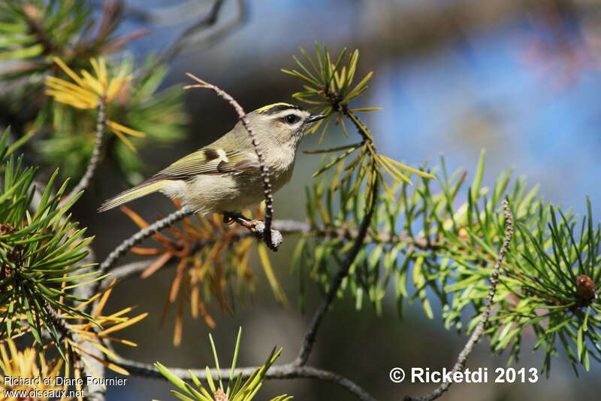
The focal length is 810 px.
Planning a pinch grasp: is the golden-crowned kinglet at 231,164 narrower than the 0.07 m finger gap? (yes/no) Answer: yes
Which is bigger, really: the bare twig at 257,150 or the golden-crowned kinglet at 231,164? Answer: golden-crowned kinglet
Which is nearer in depth, the bare twig at 257,150 or the golden-crowned kinglet at 231,164? Answer: bare twig
distance from camera to the pine branch at 336,283 (meters)? Digits only. Answer: 0.276
